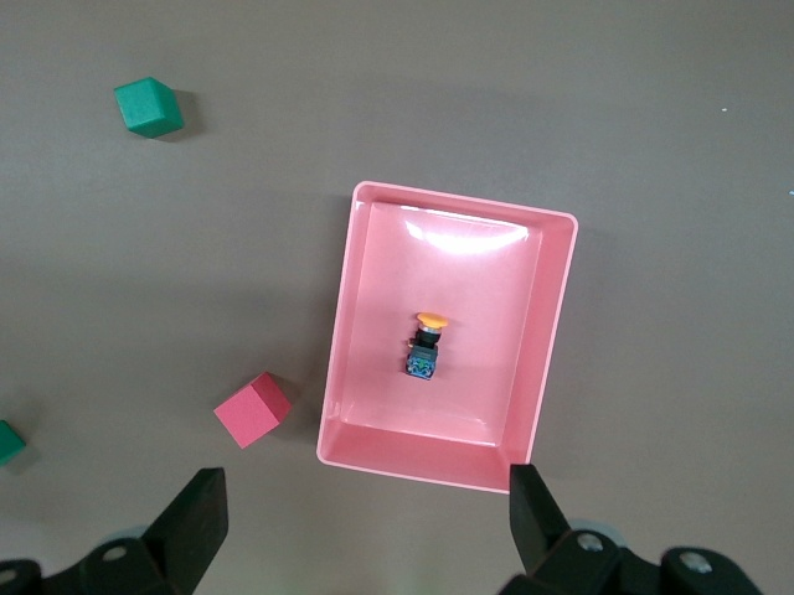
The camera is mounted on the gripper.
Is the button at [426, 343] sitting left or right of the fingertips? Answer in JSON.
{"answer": "right"}
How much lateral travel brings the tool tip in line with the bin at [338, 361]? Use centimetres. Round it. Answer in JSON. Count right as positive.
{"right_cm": -6}
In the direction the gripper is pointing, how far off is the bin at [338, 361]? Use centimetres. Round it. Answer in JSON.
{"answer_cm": 40}
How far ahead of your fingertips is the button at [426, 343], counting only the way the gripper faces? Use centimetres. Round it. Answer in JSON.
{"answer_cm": 43}
